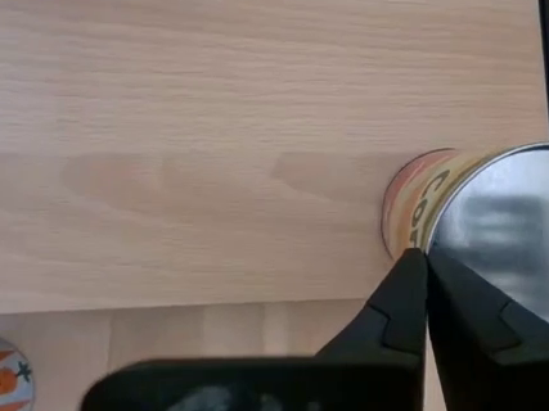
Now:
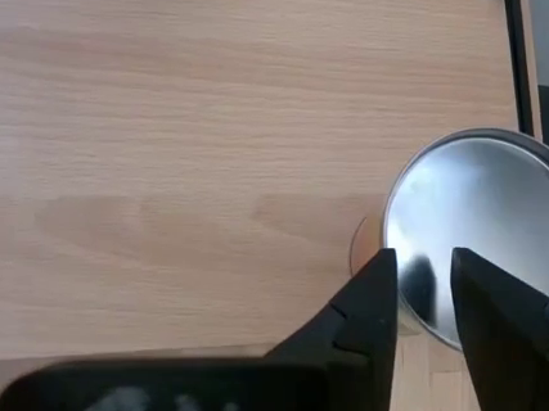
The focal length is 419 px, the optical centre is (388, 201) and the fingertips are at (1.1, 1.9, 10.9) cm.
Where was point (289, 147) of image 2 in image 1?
[310, 104]
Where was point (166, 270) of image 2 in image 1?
[189, 228]
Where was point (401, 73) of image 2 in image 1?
[425, 28]
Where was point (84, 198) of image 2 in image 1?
[105, 155]
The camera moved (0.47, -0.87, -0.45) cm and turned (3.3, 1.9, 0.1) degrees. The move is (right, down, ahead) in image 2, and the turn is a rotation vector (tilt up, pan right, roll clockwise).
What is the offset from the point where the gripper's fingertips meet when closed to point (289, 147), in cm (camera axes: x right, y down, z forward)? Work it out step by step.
In image 1: (310, 104)
Lens distortion: small
With the camera's turn undone = (310, 104) rotated by (-3.3, -1.9, -0.1) degrees = (296, 129)
Disparity in y = 129 - 147 = -18 px
Pixels from centre = 129 - 201 = -72 px
Depth = (focal length * move down - pixels from centre * move ahead) / disparity = (419 * (-0.87) - (-72) * (-0.45)) / (-18) = (-364.53 - 32.4) / (-18) = -396.93 / (-18) = 22.1 cm
Right of the camera = (x - centre x) * depth / focal length = (289 - 388) * 22.1 / 419 = -5.2 cm
Down from the camera = (y - centre y) * depth / focal length = (147 - 201) * 22.1 / 419 = -2.8 cm
Offset = (right, down, depth) - fingertips = (-5.2, -2.8, 22.1) - (1.1, 1.9, 10.9) = (-6.3, -4.7, 11.2) cm
Between the fingers? no
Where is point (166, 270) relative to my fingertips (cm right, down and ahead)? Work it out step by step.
In image 1: (189, 228)
Lens distortion: small
With the camera's turn undone = (189, 228) rotated by (-3.3, -1.9, -0.1) degrees = (171, 253)
Disparity in y = 253 - 270 = -17 px
Pixels from centre = 253 - 201 = 52 px
Depth = (focal length * move down - pixels from centre * move ahead) / disparity = (419 * (-0.87) - 52 * (-0.45)) / (-17) = (-364.53 - (-23.4)) / (-17) = -341.13 / (-17) = 20.1 cm
Right of the camera = (x - centre x) * depth / focal length = (166 - 388) * 20.1 / 419 = -10.6 cm
Down from the camera = (y - centre y) * depth / focal length = (270 - 201) * 20.1 / 419 = 3.3 cm
Offset = (right, down, depth) - fingertips = (-10.6, 3.3, 20.1) - (1.1, 1.9, 10.9) = (-11.7, 1.4, 9.2) cm
Between the fingers? no
